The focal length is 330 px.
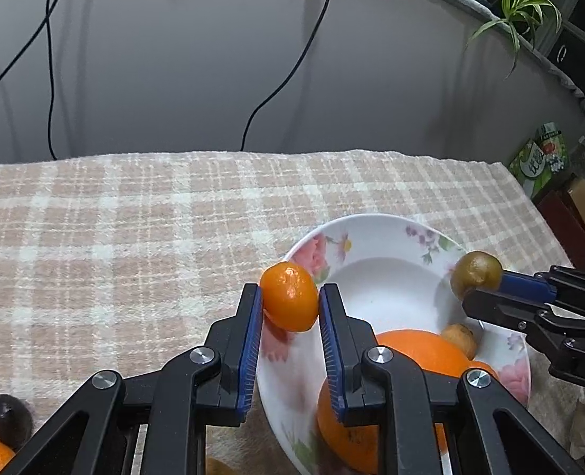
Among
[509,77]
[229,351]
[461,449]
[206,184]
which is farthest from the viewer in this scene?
[509,77]

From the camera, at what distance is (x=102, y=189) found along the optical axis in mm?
186

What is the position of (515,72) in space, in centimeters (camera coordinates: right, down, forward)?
(42.8, -30.4, 44.9)

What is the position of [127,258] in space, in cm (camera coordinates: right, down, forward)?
(-9.2, 1.3, 16.5)

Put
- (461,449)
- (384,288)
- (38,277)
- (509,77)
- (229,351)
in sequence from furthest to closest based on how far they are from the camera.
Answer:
1. (509,77)
2. (384,288)
3. (38,277)
4. (229,351)
5. (461,449)

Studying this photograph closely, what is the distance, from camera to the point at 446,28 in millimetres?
350

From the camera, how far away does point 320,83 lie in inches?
15.25

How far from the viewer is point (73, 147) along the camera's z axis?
1.107 ft

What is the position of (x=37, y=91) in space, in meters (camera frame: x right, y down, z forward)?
(-0.292, -0.159, 0.256)

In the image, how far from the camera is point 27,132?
0.943 feet

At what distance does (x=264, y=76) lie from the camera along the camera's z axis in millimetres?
356

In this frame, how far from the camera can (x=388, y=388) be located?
7.0 cm

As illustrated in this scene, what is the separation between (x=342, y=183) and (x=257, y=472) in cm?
21.7

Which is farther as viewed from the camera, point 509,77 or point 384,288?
point 509,77

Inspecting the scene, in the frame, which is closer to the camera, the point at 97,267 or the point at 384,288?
the point at 97,267

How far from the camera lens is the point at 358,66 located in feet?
1.246

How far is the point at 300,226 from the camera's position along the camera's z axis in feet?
0.724

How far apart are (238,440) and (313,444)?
38 millimetres

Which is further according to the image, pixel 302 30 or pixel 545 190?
pixel 545 190

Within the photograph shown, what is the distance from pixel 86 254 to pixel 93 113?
0.252 m

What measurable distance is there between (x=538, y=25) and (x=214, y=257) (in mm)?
419

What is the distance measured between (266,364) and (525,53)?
65.3cm

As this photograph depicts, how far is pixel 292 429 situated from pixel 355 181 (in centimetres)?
20.8
